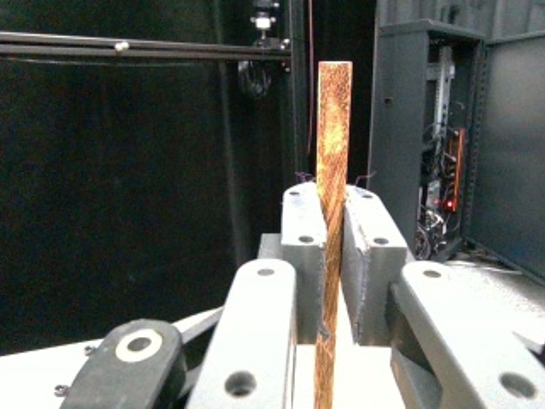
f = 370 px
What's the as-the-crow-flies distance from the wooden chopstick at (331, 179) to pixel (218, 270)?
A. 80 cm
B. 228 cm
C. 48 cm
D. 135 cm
D. 135 cm
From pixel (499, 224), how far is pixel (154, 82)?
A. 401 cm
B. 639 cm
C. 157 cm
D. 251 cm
C. 157 cm
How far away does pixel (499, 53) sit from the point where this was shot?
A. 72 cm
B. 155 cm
B. 155 cm
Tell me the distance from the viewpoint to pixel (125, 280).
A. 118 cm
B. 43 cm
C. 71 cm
A. 118 cm
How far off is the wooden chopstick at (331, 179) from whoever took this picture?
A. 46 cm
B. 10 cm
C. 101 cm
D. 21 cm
B. 10 cm
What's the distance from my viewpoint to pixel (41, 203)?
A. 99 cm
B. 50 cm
A. 99 cm
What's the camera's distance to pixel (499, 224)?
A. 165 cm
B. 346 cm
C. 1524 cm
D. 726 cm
A. 165 cm
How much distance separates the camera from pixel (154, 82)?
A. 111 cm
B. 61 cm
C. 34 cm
A. 111 cm
